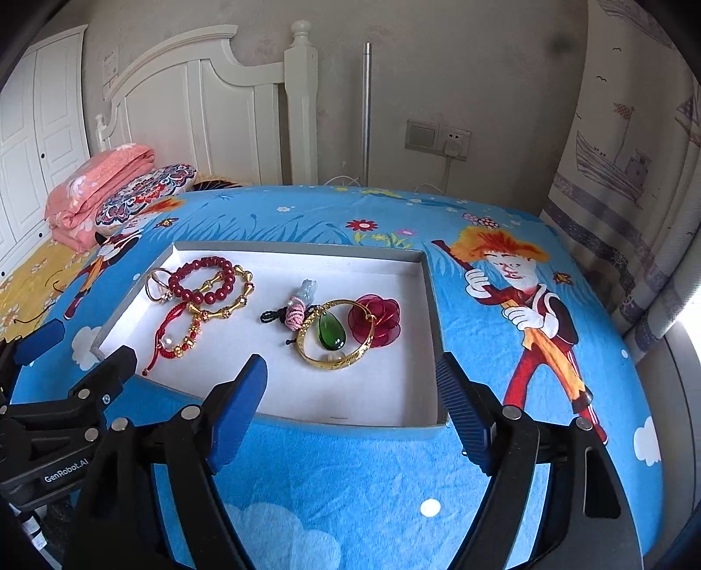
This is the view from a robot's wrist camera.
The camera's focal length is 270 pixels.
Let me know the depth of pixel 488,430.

0.061 m.

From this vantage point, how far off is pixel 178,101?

0.696 m.

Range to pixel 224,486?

0.127 m.

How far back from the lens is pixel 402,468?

0.143 m.

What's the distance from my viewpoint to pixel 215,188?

0.734 m.

